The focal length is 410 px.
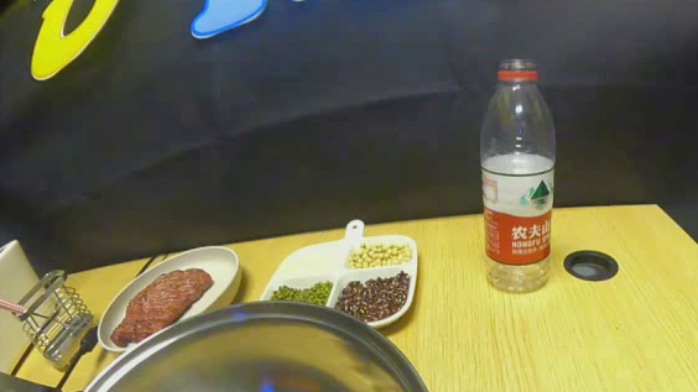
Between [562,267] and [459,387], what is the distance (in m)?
0.183

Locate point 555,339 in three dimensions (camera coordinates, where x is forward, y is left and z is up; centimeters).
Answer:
(24.8, -15.2, -11.9)

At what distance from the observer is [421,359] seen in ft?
0.888

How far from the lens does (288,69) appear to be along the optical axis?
47.4 centimetres

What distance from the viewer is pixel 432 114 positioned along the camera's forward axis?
0.449 metres

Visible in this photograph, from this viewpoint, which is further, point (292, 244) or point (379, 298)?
point (292, 244)

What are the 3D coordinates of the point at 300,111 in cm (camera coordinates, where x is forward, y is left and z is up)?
(48.9, 6.5, 11.9)

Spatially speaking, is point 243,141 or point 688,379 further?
point 243,141

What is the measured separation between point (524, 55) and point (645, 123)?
170 mm

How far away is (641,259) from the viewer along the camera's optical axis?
1.030ft

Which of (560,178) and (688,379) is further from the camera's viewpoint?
(560,178)

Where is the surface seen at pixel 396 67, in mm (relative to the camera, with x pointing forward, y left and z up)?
(441, -43, 170)

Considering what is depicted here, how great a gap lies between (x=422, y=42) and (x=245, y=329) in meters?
0.371

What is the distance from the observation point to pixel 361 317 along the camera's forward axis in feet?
1.066

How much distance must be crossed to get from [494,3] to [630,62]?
6.72 inches

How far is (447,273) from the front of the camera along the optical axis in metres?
0.372

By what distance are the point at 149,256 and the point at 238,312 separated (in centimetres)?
46.3

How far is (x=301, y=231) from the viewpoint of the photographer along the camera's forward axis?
549 millimetres

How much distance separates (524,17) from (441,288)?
1.143 ft

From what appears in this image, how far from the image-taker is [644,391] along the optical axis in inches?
6.72

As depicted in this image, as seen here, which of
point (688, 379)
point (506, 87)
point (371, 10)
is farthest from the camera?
point (371, 10)

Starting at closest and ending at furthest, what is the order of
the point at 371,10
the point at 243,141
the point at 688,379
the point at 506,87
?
1. the point at 688,379
2. the point at 506,87
3. the point at 371,10
4. the point at 243,141

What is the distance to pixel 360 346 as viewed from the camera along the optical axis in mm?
199
